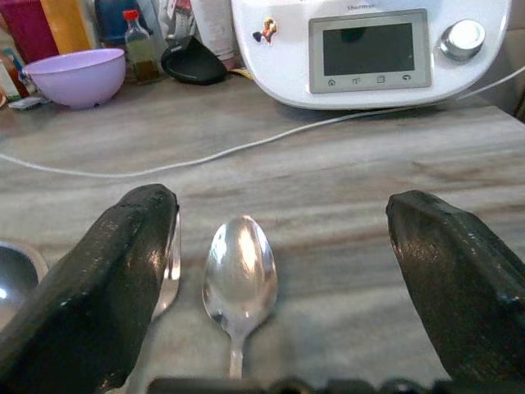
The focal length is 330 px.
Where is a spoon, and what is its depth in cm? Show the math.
Position in the image: (239, 289)
Opposite edges: (203, 297), (276, 297)
Size in the image = 276 - 203 = 73 px
Actual size ~ 3.7 cm
Distance = focal length * actual size / size in the image = 330 * 3.7 / 73 = 16.7 cm
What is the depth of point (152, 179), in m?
0.297
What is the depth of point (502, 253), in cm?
6.5
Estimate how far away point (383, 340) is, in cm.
15.0
